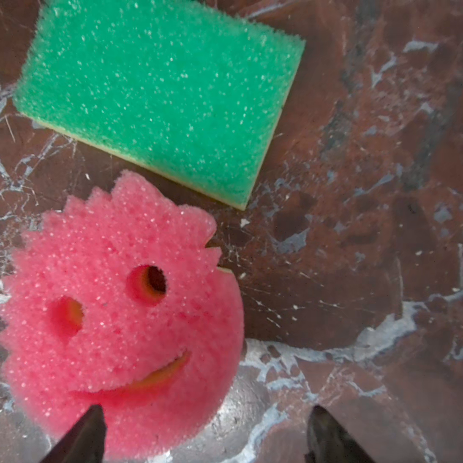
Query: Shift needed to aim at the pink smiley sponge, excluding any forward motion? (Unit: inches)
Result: 1.3 inches to the left and 0.6 inches up to line up with the pink smiley sponge.
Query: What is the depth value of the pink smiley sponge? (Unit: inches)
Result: The camera is 4.5 inches from the pink smiley sponge.
